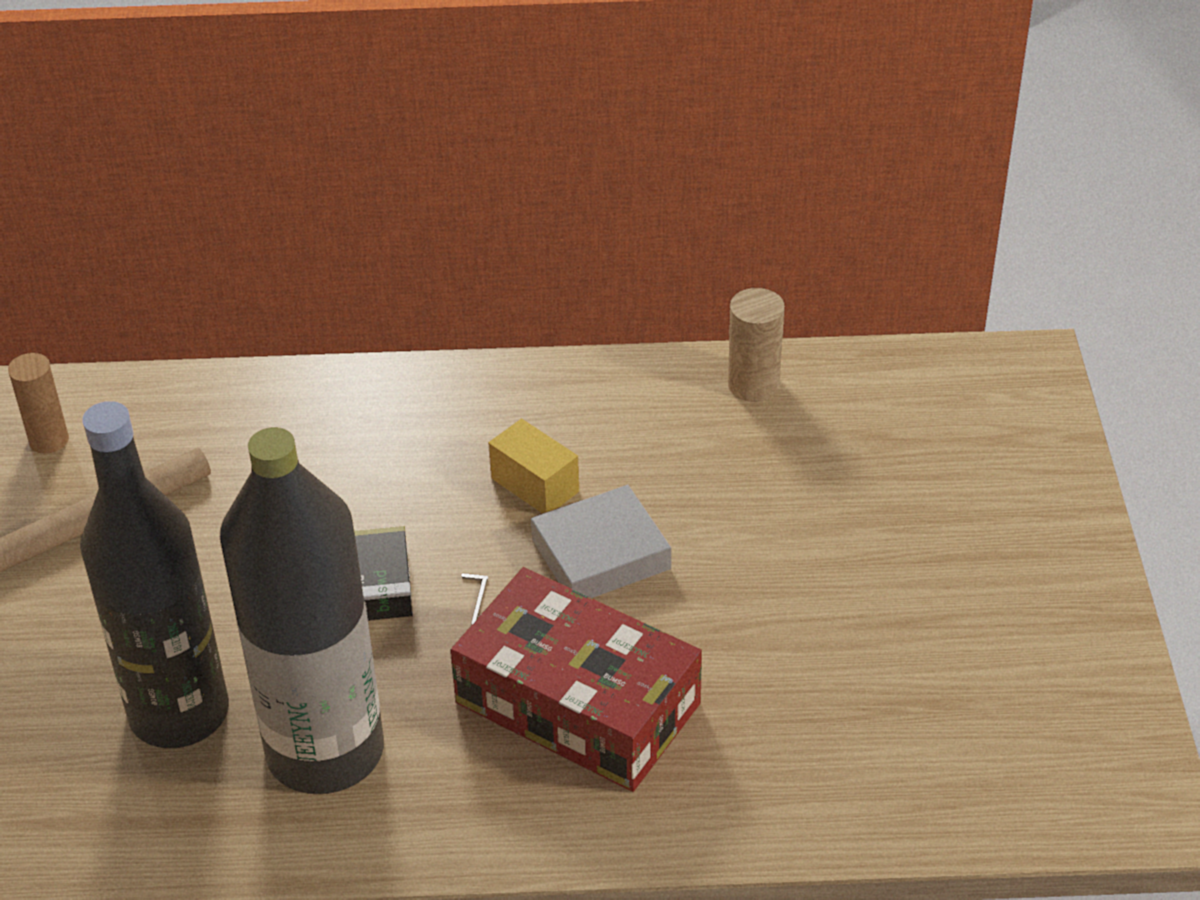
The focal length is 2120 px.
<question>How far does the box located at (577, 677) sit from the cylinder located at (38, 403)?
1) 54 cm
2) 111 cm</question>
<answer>1</answer>
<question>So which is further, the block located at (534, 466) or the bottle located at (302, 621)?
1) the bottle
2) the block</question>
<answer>2</answer>
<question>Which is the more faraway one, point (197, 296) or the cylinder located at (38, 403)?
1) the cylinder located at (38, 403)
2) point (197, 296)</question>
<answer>2</answer>
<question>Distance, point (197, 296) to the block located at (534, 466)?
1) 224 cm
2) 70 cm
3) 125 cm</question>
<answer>2</answer>
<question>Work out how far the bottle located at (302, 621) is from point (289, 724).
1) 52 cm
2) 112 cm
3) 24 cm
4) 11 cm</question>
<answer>4</answer>
